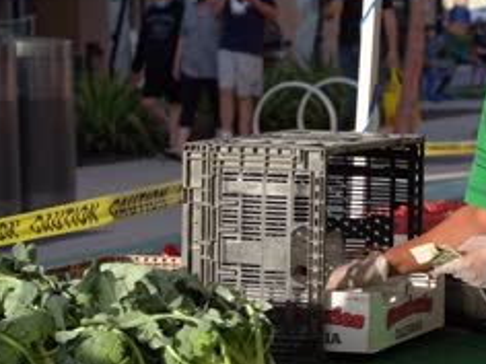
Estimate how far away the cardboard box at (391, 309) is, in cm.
534.4
